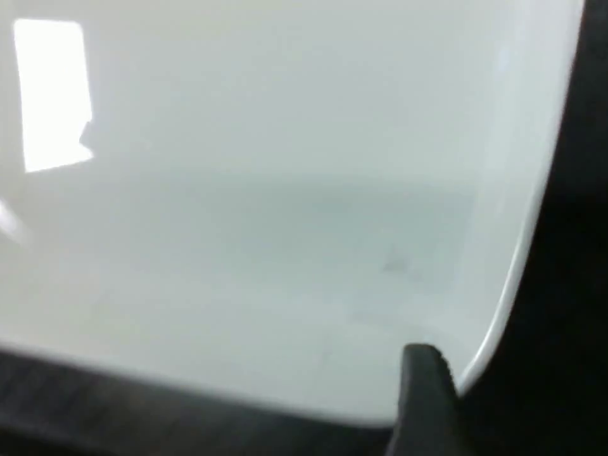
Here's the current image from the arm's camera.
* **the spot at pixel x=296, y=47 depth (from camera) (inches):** 5.7
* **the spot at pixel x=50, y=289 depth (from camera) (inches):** 7.8
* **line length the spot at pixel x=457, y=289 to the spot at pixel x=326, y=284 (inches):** 1.4
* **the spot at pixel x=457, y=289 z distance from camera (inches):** 5.6
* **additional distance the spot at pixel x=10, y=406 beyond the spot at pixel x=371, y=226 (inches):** 3.1
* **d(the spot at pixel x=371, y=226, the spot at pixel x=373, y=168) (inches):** 0.6
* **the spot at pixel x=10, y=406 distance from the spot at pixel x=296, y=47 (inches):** 7.0
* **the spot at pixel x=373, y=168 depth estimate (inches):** 5.6
